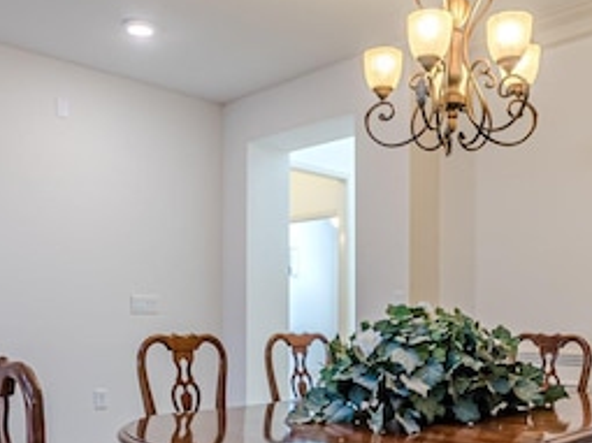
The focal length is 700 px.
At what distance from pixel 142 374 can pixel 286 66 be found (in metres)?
2.71

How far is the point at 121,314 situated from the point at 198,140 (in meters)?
1.42

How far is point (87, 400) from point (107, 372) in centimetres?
22

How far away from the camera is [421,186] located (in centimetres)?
413

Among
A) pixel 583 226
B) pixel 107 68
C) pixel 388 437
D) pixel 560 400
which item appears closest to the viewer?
pixel 388 437

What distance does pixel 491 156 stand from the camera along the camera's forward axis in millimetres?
4051

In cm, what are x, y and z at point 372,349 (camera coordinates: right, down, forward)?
(21, 36, 189)

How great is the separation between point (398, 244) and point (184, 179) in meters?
1.82

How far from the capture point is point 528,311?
3775 mm

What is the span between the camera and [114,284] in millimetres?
4706

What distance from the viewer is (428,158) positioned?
13.7ft

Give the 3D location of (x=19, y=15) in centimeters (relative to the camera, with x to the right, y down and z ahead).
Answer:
(-147, -109, 388)

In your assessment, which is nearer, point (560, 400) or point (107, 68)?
point (560, 400)

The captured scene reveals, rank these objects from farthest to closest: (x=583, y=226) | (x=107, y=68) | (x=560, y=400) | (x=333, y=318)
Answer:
(x=333, y=318), (x=107, y=68), (x=583, y=226), (x=560, y=400)

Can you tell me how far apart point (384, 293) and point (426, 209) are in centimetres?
56

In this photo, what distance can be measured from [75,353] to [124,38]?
1.97m

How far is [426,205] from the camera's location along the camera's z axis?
4152mm

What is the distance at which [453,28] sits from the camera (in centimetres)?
232

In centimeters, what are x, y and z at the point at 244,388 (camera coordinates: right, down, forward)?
(-38, 126, 514)

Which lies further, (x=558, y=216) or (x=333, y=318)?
(x=333, y=318)

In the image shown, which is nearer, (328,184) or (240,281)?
(240,281)

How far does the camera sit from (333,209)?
716 centimetres

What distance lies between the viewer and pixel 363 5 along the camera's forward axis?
12.1 feet
